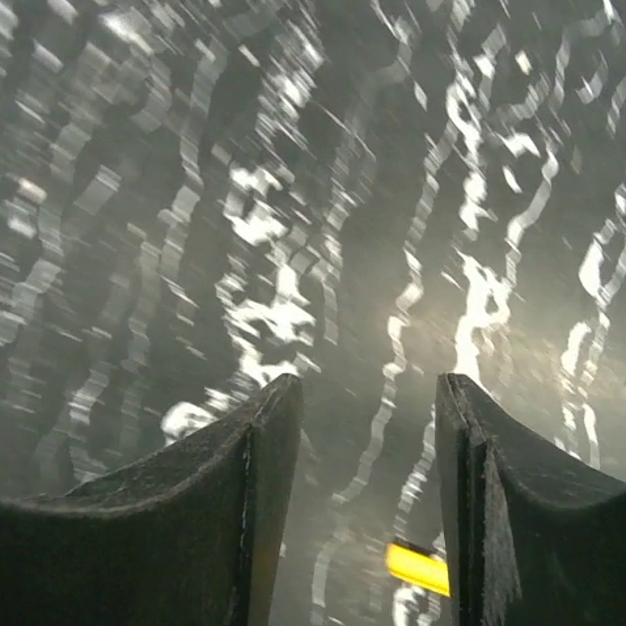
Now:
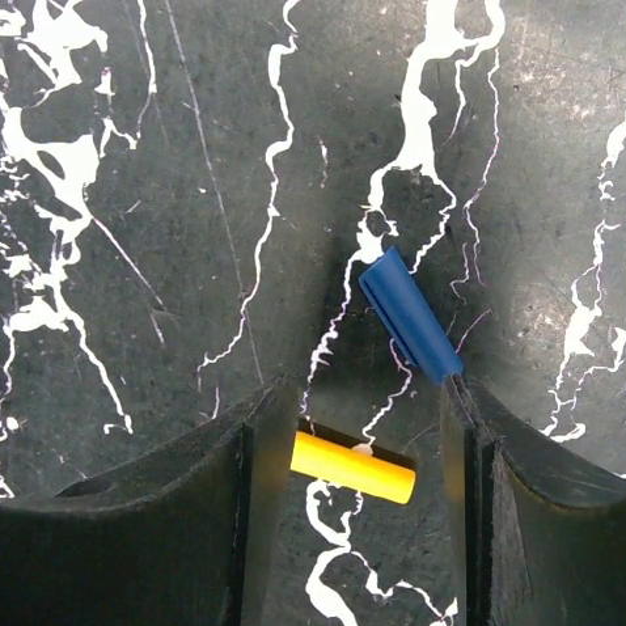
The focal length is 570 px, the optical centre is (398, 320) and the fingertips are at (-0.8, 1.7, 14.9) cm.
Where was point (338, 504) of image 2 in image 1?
[420, 610]
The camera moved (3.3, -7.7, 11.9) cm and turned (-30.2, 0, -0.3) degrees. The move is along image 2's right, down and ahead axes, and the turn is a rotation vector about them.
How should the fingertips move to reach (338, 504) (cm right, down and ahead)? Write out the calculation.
Same point in image 1: (420, 610)
Lens distortion: small
Without the rotation = (420, 610) rotated by (30.2, 0, 0.3) degrees = (417, 288)
Parallax in y = 288 − 504 = -216 px
Pixels from centre = 288 − 320 = -32 px
Depth = (focal length × move down − pixels from centre × move ahead) ÷ parallax = (570 × (-7.7) − (-32) × 11.9) ÷ (-216) = (-4389 − (-380.8)) ÷ (-216) = -4008.2 ÷ (-216) = 18.6 cm
Right of the camera = (x − centre x) × depth ÷ focal length = (338 − 398) × 18.6 ÷ 570 = -2.0 cm
Down from the camera = (y − centre y) × depth ÷ focal length = (504 − 320) × 18.6 ÷ 570 = 6.0 cm
From the fingertips = (right, down, depth) − fingertips = (-2.0, 6.0, 18.6) − (-0.8, 1.7, 14.9) = (-1.2, 4.3, 3.7) cm
Would closing now pinch that exact spot? no
